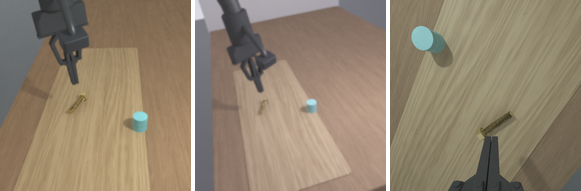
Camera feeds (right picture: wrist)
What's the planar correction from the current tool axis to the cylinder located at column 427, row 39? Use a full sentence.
Pointing the fingers straight at the cylinder located at column 427, row 39 calls for a shift of 8.9 cm left and 11.4 cm up.

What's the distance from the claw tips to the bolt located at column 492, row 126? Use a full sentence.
The distance from the fingertips to the bolt located at column 492, row 126 is 6.7 cm.

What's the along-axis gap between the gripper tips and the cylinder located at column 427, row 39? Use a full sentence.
Measured along the approach axis, the fingertips are short of the cylinder located at column 427, row 39 by 6.1 cm.

